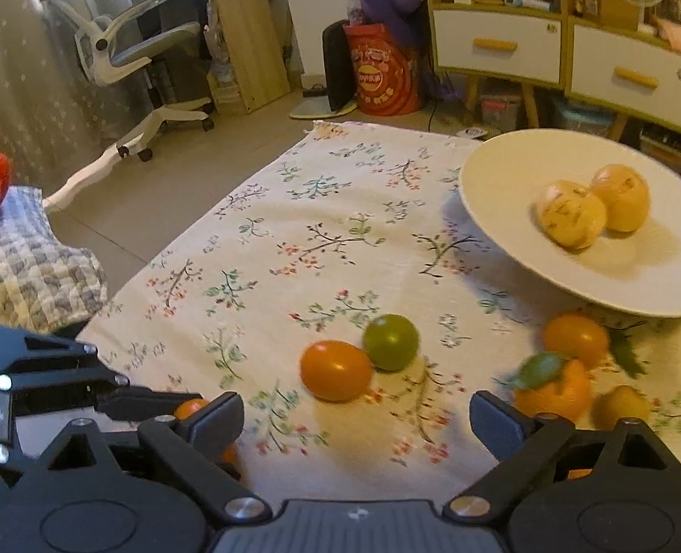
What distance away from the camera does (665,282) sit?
17.3 centimetres

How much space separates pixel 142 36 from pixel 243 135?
105.9cm

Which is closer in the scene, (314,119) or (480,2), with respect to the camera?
(480,2)

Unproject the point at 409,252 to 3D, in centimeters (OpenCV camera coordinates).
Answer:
(4.7, -1.7, 25.7)

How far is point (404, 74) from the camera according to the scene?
3.780ft

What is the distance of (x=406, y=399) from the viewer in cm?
18.3

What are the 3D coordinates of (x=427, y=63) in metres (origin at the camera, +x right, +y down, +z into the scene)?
(0.294, -0.755, 1.171)

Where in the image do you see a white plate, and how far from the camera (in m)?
(514, 246), 0.192 m

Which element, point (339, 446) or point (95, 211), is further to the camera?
point (95, 211)

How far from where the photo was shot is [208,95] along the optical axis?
1.695 metres

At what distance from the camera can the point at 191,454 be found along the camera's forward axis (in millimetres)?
68

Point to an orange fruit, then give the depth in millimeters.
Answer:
(335, 377), 176 millimeters

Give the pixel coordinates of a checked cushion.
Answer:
[16, 277]

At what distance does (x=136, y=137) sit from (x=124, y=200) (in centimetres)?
53.2

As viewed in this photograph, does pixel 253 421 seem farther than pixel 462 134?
No

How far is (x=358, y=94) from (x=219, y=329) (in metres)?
1.273

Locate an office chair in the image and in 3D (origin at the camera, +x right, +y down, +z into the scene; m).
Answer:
(139,61), at (-0.829, -0.900, 1.235)

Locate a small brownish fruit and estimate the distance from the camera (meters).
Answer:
[620,405], 0.135 meters

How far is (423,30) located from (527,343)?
1.190 meters

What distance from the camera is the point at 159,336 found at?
0.240m

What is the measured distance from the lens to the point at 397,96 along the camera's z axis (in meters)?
1.203

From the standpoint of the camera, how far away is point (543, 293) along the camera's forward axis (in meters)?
0.211
